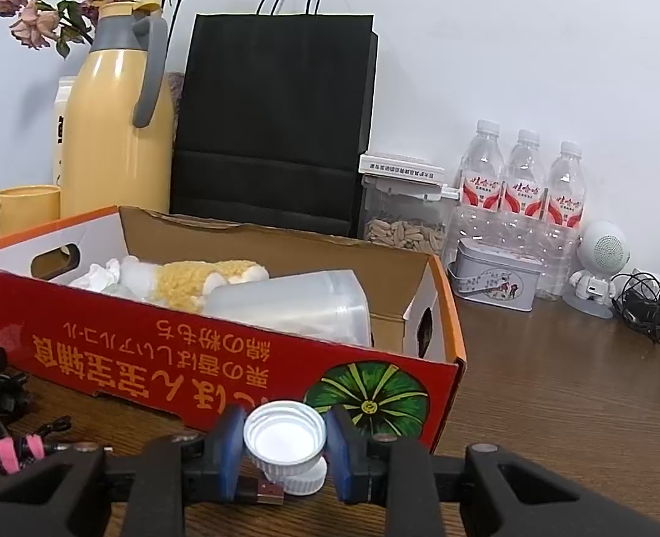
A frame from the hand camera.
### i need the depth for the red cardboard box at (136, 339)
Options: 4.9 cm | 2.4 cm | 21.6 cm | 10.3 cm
21.6 cm

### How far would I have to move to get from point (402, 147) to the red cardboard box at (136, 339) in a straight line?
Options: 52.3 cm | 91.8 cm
52.3 cm

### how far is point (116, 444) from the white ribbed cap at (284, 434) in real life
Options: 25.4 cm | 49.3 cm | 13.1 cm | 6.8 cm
13.1 cm

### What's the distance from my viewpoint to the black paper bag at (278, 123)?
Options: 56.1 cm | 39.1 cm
56.1 cm

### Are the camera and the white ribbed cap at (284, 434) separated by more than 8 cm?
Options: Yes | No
Yes

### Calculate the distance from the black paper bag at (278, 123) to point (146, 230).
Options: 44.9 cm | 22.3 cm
22.3 cm

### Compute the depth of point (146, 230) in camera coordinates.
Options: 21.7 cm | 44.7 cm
44.7 cm

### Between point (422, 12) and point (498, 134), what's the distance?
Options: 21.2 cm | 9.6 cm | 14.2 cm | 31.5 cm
21.2 cm

